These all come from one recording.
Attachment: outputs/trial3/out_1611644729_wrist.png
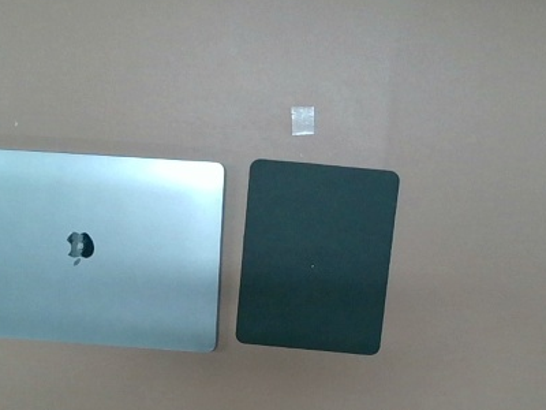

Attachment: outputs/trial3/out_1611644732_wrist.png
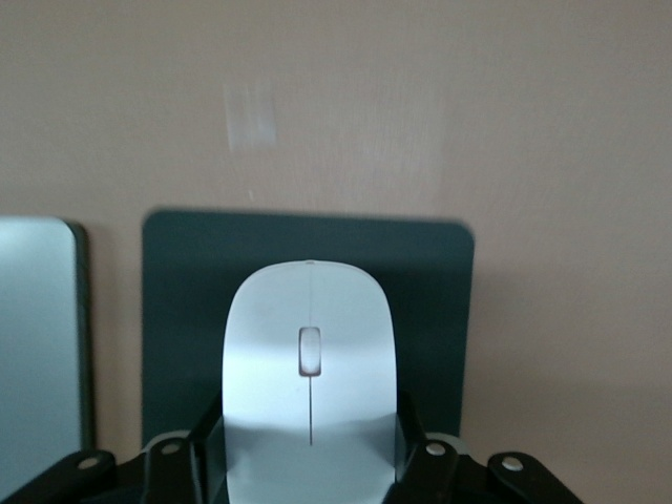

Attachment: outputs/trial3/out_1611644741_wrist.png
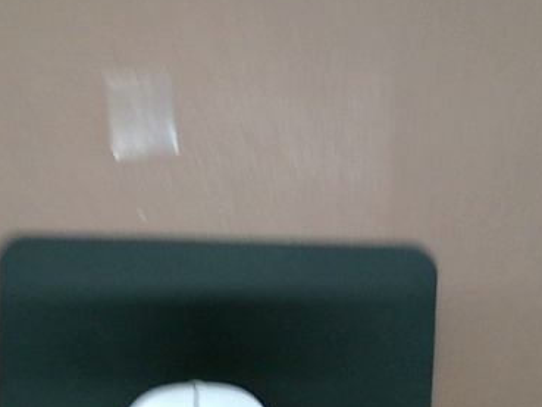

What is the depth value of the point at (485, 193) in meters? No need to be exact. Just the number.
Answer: 0.21
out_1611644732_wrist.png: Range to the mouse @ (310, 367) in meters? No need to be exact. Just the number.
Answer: 0.14
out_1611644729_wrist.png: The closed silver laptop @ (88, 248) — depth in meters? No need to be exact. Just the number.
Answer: 0.57
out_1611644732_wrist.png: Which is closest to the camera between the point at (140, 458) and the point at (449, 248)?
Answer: point at (140, 458)
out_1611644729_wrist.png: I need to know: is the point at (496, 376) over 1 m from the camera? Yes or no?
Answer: no
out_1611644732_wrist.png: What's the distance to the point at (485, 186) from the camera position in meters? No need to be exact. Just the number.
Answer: 0.19
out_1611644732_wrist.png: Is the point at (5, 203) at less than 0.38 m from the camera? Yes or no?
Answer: yes
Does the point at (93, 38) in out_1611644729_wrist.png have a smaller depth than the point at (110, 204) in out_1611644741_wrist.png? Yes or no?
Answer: no
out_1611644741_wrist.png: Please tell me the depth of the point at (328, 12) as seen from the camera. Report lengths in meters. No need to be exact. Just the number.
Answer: 0.21
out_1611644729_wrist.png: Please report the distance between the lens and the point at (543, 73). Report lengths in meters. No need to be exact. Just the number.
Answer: 0.57
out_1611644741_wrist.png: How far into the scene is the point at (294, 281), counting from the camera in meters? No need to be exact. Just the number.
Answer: 0.20
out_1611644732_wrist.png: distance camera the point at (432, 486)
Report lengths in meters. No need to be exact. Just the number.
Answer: 0.09
